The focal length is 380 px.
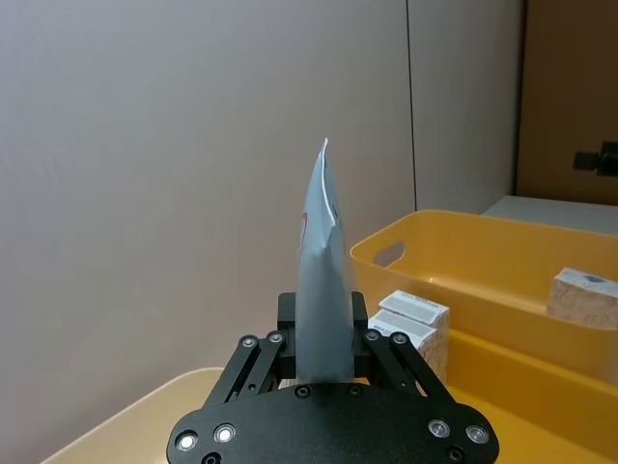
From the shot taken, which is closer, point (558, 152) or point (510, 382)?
point (510, 382)

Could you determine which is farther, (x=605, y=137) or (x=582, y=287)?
(x=605, y=137)

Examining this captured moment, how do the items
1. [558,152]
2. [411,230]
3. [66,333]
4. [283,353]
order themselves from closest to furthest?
[283,353]
[66,333]
[411,230]
[558,152]

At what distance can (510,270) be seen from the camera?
53.6cm

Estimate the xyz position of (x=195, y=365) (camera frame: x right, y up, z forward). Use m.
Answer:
(-0.120, -0.141, 0.404)

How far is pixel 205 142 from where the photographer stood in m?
0.368

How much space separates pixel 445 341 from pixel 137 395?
0.308 meters

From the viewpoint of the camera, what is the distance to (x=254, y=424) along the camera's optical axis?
12.1cm

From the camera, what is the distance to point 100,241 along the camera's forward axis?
318 millimetres

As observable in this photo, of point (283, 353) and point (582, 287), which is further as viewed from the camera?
point (582, 287)

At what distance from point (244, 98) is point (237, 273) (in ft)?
0.610

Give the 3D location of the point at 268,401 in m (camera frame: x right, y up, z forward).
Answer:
(-0.013, -0.057, 0.129)

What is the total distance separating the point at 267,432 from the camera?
0.389 ft

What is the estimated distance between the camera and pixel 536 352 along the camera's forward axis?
0.337 meters

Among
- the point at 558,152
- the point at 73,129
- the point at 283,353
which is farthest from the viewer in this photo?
the point at 558,152

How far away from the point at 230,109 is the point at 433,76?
40.3 centimetres

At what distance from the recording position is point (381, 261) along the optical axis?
1.901ft

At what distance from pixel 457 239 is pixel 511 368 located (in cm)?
26.0

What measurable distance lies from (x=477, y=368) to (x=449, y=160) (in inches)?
17.75

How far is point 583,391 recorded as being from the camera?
0.310 meters

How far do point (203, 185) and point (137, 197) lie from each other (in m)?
0.065

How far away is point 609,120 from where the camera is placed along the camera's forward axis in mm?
783

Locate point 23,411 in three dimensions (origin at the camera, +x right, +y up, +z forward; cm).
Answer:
(-22.7, -14.1, 30.0)
